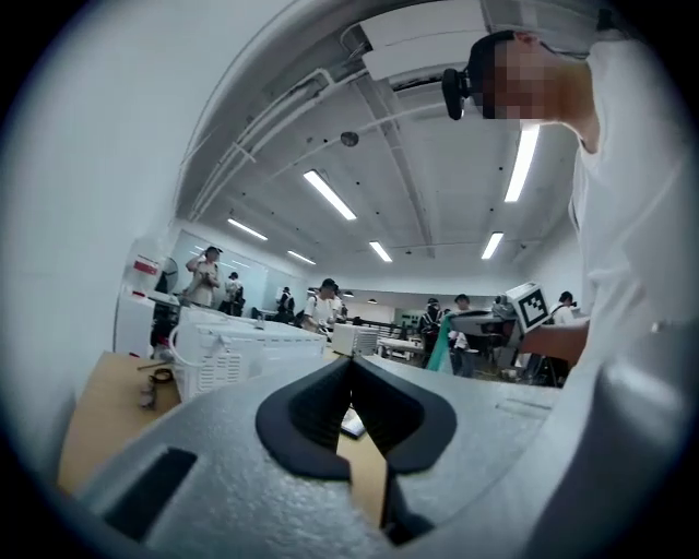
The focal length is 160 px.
**please estimate depth for the surface at (348,260)
(Unit: cm)**
634

**What's the range from the camera to the surface at (281,247)? (Unit: cm)**
573

**Check which of the surface at (341,151) and the surface at (301,127) is farther from the camera.**
surface at (341,151)

**What's the range from the camera to the surface at (404,300)? (Unit: cm)**
532

**What distance separates the surface at (487,275) from the camera? (Unit: cm)**
415

**Please report the distance between the lens and the surface at (336,169). (Unit: cm)**
285

**how far the surface at (341,151) from the surface at (281,247)
(Unit: cm)**
420

**Report the point-to-point distance between the surface at (301,127) and the surface at (404,300). (Unit: cm)**
527

